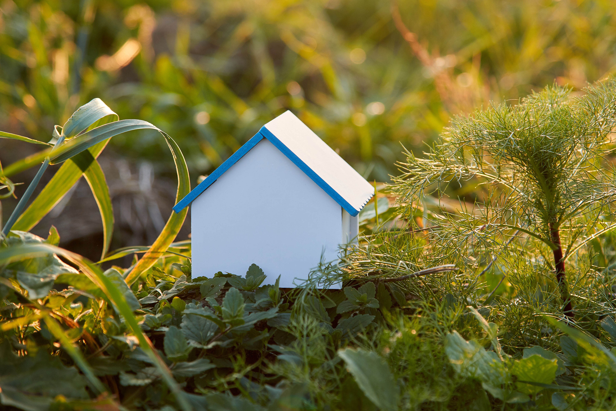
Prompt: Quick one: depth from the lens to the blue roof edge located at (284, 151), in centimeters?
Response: 31.0 cm or so.

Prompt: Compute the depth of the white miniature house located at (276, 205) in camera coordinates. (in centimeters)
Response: About 31.7 cm.

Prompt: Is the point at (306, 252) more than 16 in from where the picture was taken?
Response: no

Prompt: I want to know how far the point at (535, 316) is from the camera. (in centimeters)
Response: It's about 31.2 cm away.

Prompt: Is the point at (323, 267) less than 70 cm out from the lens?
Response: yes

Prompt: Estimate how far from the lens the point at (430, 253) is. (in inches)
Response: The camera is 12.8 in from the point at (430, 253).

